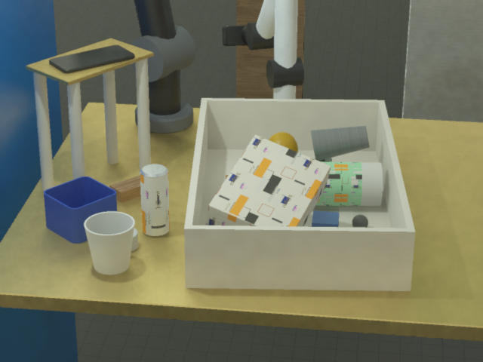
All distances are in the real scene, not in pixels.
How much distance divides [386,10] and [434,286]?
4.121m

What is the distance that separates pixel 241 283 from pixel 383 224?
366 millimetres

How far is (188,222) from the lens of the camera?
205.7cm

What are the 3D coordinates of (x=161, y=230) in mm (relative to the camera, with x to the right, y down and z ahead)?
(-153, 95, 2249)

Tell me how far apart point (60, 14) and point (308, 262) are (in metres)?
4.174

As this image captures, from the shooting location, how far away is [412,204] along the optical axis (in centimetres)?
238.5

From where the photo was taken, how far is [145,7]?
2.608 metres

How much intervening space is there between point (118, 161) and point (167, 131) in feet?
0.596

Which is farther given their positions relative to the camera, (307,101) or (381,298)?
(307,101)

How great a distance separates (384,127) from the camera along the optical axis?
2435mm

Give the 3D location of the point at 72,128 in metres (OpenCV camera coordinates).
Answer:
(-0.330, -0.102, 2.293)

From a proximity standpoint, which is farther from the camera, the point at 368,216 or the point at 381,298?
the point at 368,216

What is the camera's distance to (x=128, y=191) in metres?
2.385

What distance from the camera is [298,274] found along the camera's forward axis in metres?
2.071

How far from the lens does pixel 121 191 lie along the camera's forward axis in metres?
2.375

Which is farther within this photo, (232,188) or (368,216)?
(368,216)

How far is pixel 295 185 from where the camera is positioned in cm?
215.5

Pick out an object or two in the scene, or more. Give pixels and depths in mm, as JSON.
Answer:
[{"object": "cup", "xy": [110, 240], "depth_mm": 2084}]
